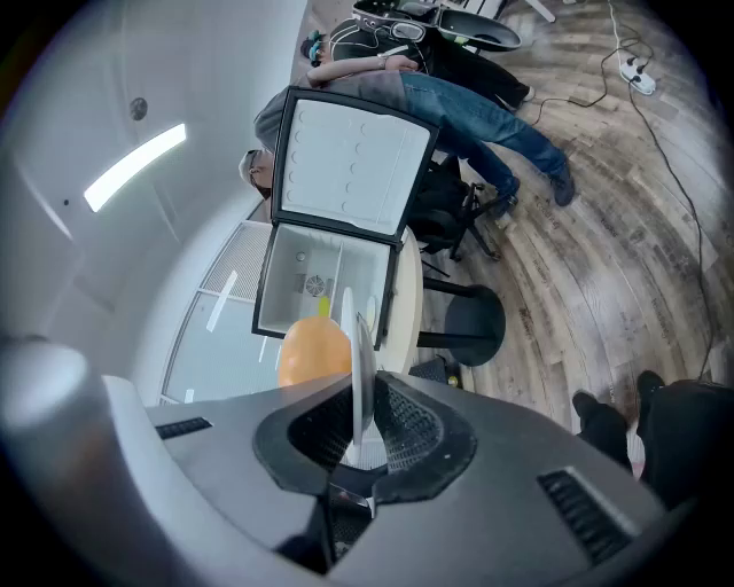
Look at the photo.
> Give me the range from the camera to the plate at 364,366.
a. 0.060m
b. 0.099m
b
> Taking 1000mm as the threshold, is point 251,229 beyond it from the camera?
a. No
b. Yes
b
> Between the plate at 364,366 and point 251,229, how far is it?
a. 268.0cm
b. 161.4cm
a
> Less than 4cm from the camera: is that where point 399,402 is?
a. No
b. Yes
a
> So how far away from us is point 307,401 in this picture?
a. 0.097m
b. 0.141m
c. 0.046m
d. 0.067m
d
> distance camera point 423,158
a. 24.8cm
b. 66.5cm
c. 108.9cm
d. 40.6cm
d
